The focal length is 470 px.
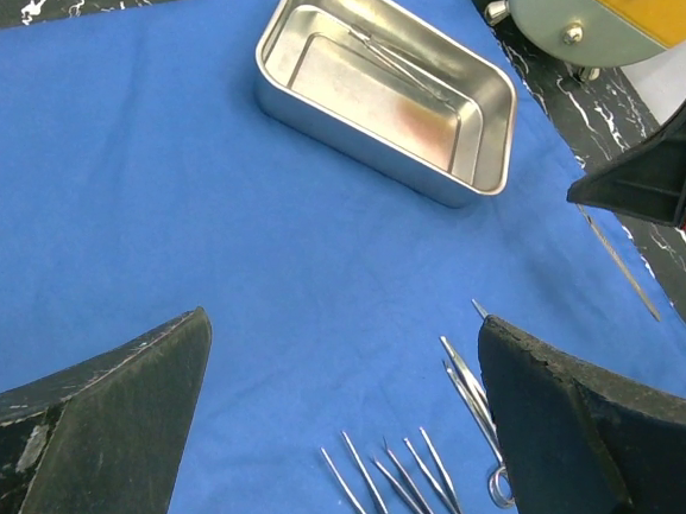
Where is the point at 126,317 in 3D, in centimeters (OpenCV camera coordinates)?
(-13.9, 3.9, 29.8)

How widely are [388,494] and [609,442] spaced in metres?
0.287

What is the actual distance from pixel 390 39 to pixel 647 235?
1.274 feet

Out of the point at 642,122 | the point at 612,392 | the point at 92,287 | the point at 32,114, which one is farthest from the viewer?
the point at 642,122

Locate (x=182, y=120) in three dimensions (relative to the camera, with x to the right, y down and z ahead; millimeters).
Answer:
(-123, -105, 360)

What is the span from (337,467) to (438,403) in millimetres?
98

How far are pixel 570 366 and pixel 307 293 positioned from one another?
266 mm

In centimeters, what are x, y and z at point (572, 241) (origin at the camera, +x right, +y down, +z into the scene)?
(24.4, -1.6, 49.2)

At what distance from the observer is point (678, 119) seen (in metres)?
0.311

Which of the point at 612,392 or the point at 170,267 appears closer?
the point at 612,392

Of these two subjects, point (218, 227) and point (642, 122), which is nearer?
point (218, 227)

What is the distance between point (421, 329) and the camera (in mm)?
383

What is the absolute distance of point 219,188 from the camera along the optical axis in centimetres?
35.4

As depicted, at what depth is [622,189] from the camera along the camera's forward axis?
35.0 cm

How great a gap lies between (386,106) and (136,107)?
22.4 centimetres

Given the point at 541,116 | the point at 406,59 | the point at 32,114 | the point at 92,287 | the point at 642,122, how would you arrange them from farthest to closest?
the point at 642,122 → the point at 541,116 → the point at 406,59 → the point at 32,114 → the point at 92,287

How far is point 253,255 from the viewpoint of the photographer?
347 mm

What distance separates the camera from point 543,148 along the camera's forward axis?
1.709ft

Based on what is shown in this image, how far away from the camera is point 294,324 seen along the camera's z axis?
13.43 inches

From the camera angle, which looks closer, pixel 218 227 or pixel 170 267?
pixel 170 267

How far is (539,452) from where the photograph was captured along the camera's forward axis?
0.101 metres

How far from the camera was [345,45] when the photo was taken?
1.491ft

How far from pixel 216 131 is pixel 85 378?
308mm
